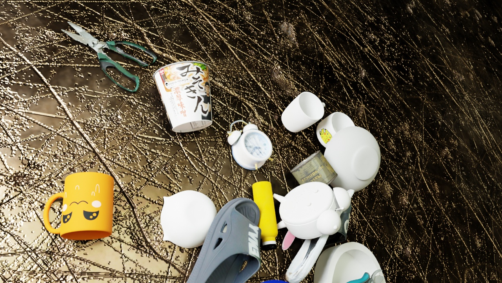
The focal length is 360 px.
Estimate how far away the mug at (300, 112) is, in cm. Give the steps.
Edge pixels: (287, 129), (318, 98)
Actual size across the view ~ 11.7 cm
Apparent size = sqrt((318 - 287)**2 + (129 - 98)**2) = 44 px
Depth = focal length * actual size / apparent size = 360 * 11.7 / 44 = 95.7 cm
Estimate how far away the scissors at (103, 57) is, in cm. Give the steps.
Edge pixels: (61, 29), (139, 79)
Actual size across the view ~ 20.2 cm
Apparent size = sqrt((139 - 61)**2 + (79 - 29)**2) = 93 px
Depth = focal length * actual size / apparent size = 360 * 20.2 / 93 = 78.2 cm
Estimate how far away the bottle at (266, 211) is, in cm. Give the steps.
Edge pixels: (261, 181), (270, 249)
Actual size across the view ~ 15.0 cm
Apparent size = sqrt((270 - 261)**2 + (249 - 181)**2) = 69 px
Depth = focal length * actual size / apparent size = 360 * 15.0 / 69 = 78.3 cm
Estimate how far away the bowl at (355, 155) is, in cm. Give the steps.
Edge pixels: (355, 126), (355, 191)
Actual size across the view ~ 16.9 cm
Apparent size = 191 - 126 = 65 px
Depth = focal length * actual size / apparent size = 360 * 16.9 / 65 = 93.6 cm
